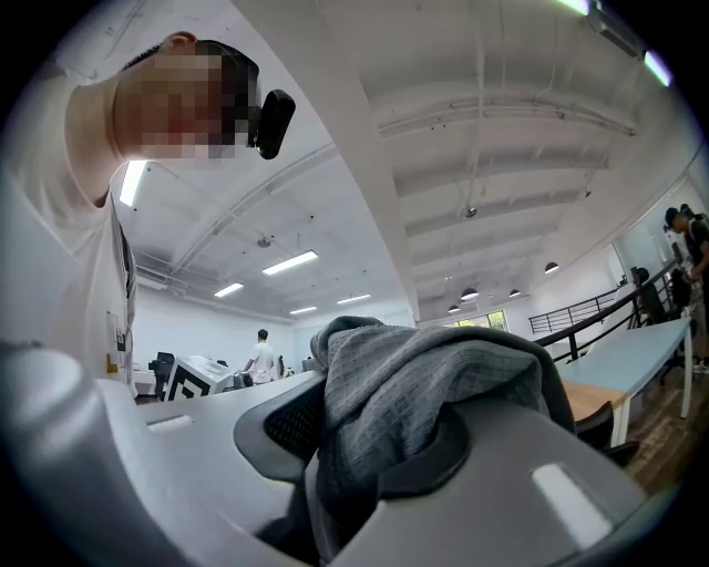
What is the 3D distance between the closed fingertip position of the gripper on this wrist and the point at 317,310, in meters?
7.14

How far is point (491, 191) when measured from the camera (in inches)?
101.51

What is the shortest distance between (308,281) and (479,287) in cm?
691.7

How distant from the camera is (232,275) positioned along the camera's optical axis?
4.32 metres

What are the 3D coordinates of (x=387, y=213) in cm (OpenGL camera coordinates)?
(23.9, 53.9, -114.9)

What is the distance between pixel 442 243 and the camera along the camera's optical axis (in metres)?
4.23

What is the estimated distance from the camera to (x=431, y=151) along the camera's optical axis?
6.270 ft

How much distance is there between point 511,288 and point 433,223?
574.4 centimetres

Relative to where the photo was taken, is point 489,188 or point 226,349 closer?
point 489,188

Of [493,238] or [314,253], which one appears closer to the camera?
[314,253]

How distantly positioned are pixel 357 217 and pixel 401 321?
457.7 centimetres

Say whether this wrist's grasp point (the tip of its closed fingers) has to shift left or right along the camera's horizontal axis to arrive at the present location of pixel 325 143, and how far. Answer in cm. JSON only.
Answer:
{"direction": "left", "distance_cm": 32.6}

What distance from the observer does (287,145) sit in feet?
4.94

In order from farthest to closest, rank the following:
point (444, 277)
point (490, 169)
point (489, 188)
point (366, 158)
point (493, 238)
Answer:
1. point (444, 277)
2. point (493, 238)
3. point (489, 188)
4. point (490, 169)
5. point (366, 158)

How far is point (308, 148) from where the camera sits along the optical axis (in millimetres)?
1599

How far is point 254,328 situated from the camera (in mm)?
5635

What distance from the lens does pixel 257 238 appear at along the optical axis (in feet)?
10.51

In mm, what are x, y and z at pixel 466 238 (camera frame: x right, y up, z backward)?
(3125, 1354, -4067)

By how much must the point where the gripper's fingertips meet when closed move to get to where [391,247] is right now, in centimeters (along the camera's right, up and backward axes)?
(37.0, 44.0, -148.1)

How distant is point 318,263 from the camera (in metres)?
4.53

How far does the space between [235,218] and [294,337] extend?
5.80 meters

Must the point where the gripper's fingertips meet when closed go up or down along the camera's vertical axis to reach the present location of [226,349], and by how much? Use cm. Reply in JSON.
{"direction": "down", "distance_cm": 195.1}

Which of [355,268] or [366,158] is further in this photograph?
[355,268]

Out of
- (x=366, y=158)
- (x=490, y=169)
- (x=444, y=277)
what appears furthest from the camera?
(x=444, y=277)

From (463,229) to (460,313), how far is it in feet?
15.09

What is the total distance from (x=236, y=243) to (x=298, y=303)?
13.902 ft

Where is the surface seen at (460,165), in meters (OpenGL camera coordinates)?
(1.723, 1.983, -2.112)
